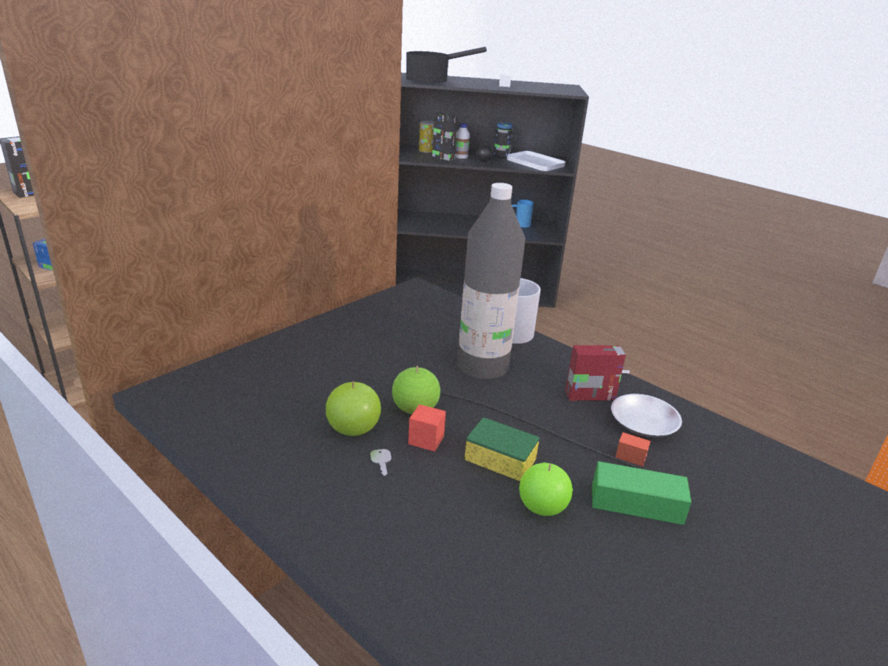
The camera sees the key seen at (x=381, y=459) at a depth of 89.6cm.
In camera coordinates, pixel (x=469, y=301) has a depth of 104.2cm.
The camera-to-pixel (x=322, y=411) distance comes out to 98.8cm.
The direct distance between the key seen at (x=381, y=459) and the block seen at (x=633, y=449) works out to 34.7cm.
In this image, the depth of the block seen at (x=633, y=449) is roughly 91.8cm.
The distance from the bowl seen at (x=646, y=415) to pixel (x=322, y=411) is 49.5cm.
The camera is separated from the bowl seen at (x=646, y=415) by 102.3cm.
